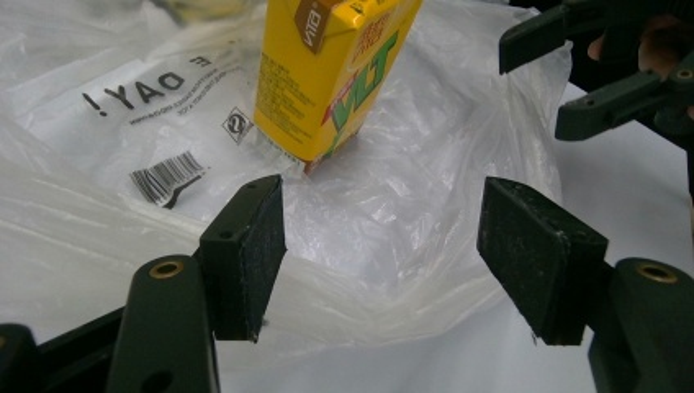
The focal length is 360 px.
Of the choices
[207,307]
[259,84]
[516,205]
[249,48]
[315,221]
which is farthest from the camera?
[249,48]

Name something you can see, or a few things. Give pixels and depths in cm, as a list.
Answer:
- carton (328, 74): 14.6 cm
- bag (393, 203): 22.2 cm

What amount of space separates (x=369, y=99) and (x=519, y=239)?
14.2 centimetres

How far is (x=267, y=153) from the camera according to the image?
0.206m

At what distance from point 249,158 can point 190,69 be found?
76 millimetres

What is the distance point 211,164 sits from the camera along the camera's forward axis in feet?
0.657

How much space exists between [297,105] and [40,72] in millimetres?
155

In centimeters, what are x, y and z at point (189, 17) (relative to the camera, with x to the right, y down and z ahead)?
(-10.3, -11.7, 22.9)

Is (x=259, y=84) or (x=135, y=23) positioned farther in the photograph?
(x=135, y=23)

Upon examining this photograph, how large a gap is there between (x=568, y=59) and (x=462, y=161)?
10.3 cm

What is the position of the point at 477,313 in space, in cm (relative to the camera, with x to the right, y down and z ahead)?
(7.4, 6.6, 20.1)

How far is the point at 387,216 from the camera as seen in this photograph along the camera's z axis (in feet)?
0.706

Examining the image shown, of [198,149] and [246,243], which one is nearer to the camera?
[246,243]

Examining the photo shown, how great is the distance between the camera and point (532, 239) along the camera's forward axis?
7.8 cm

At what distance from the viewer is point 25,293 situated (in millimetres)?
146

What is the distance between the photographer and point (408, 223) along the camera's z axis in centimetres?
21.7

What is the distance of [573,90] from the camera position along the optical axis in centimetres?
35.1

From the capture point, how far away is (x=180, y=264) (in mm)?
71
